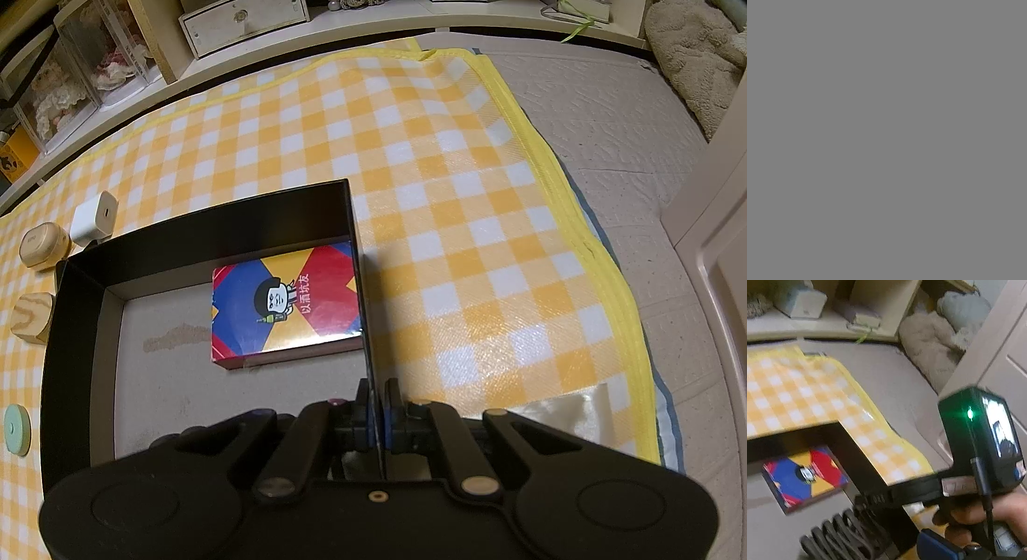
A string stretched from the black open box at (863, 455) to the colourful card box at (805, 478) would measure 7.4 cm.
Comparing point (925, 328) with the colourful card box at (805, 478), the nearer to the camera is the colourful card box at (805, 478).
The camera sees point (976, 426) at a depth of 17.1 cm.
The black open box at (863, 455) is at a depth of 30.3 cm.
